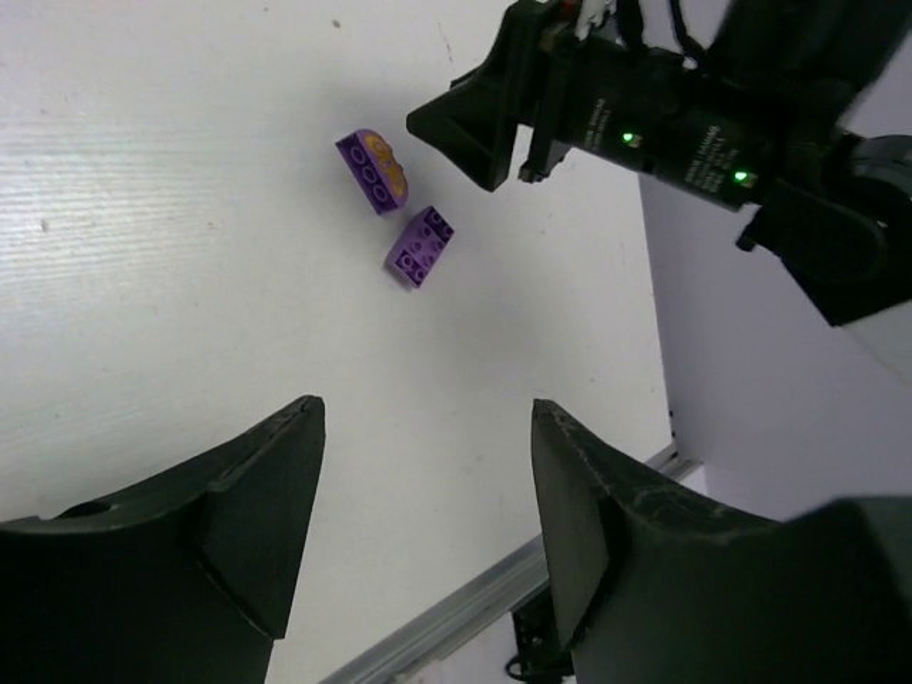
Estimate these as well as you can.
Give the lateral move that would center the gripper on the purple lego at pixel <365, 150>.
A. 55 mm left B. 55 mm right
A. 55 mm left
What is the forward (approach-axis) distance from the jaw tips to the purple lego at pixel <365, 150>?
A. 285 mm B. 536 mm
A. 285 mm
